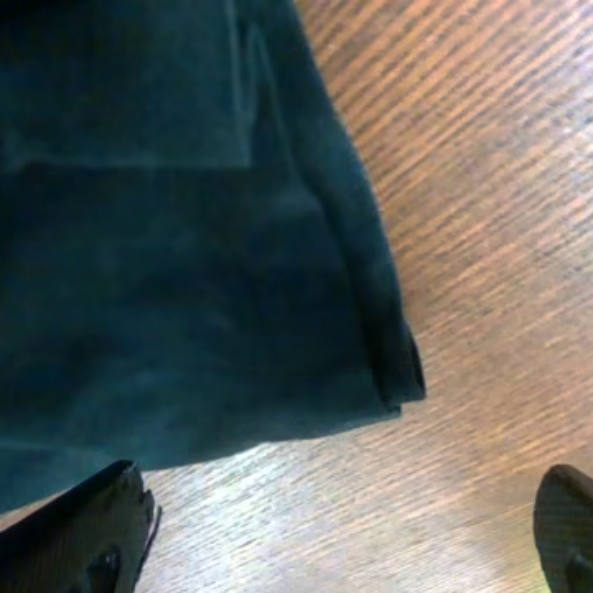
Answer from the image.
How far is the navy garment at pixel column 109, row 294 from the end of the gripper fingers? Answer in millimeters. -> 69
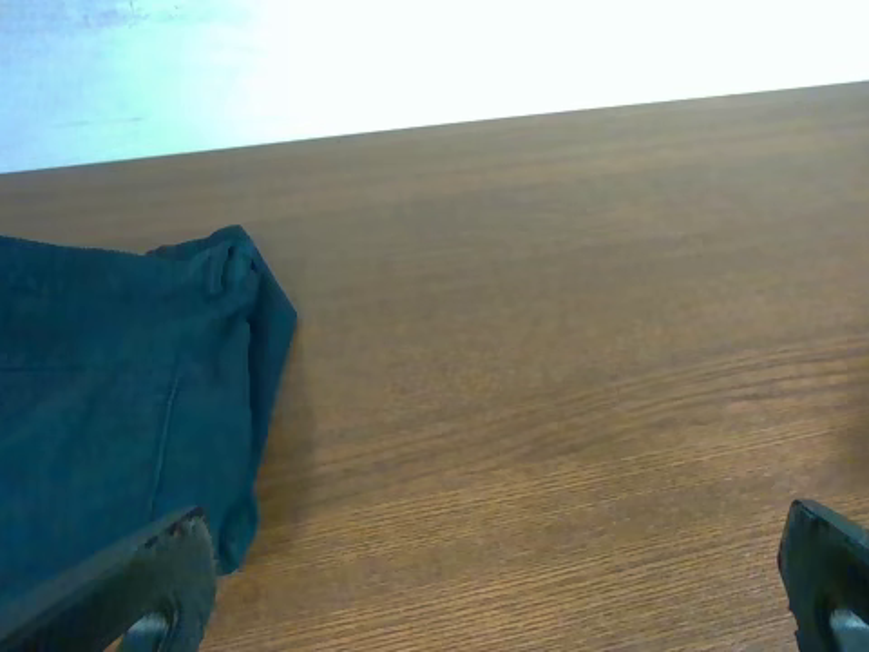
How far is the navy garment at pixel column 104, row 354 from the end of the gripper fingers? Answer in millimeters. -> 279
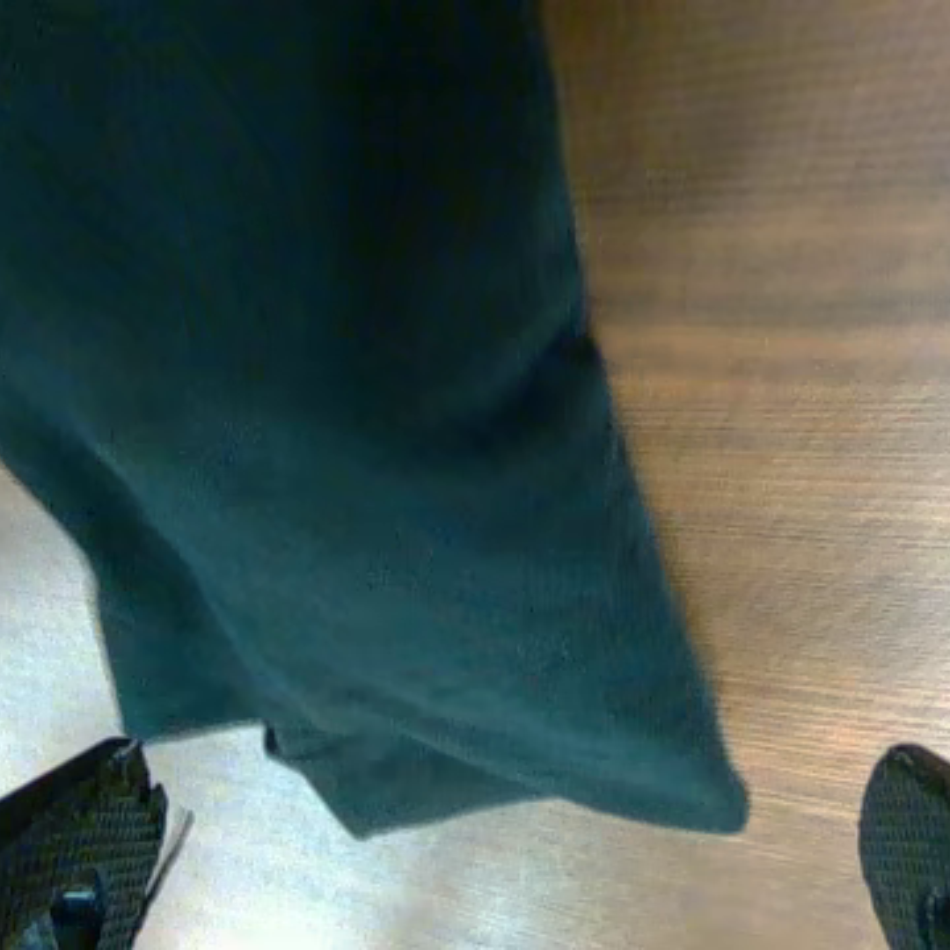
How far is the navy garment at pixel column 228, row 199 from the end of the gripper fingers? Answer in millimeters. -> 92
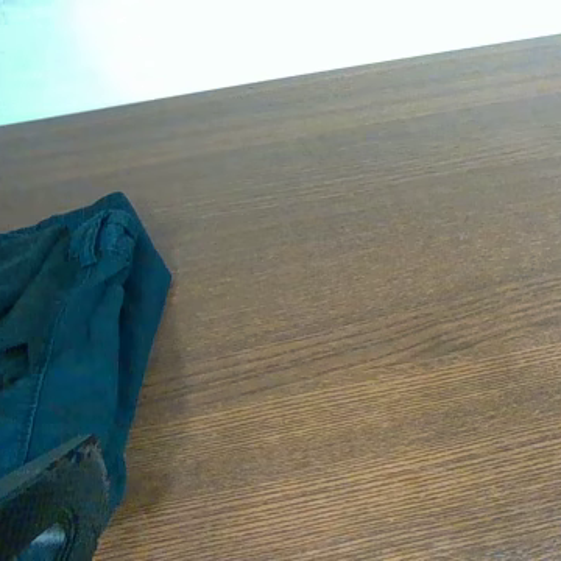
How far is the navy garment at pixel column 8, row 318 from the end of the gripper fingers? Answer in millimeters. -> 235
